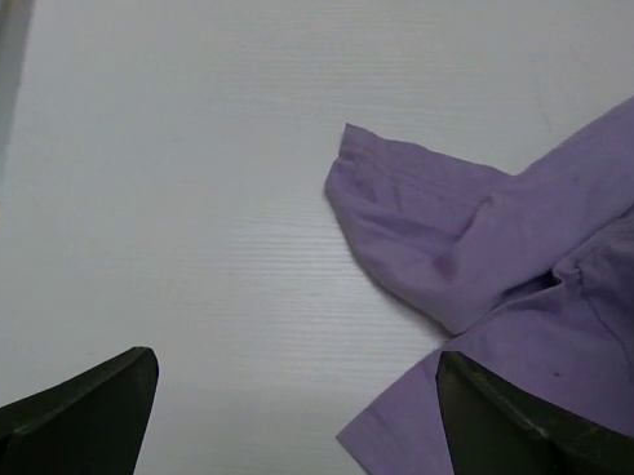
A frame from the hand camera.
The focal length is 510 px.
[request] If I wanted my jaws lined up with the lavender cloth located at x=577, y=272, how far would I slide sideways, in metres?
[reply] 0.170 metres right
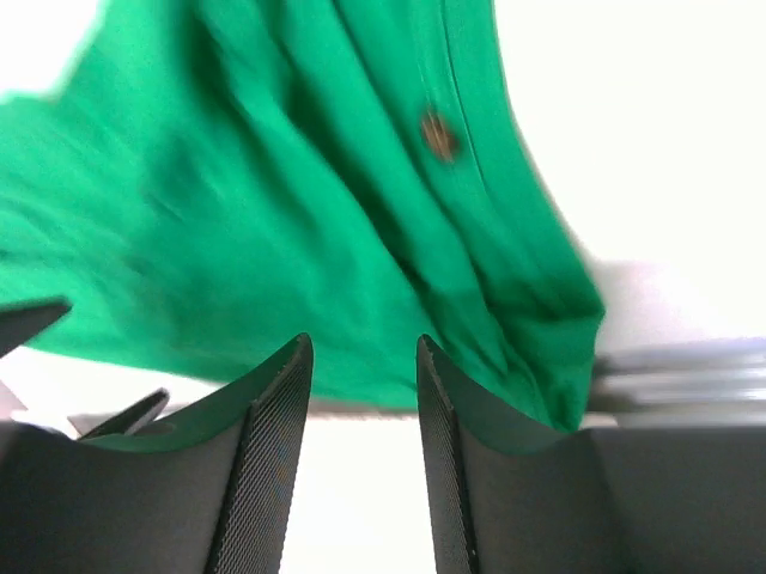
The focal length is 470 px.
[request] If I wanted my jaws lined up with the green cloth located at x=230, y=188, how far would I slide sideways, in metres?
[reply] 0.064 metres left
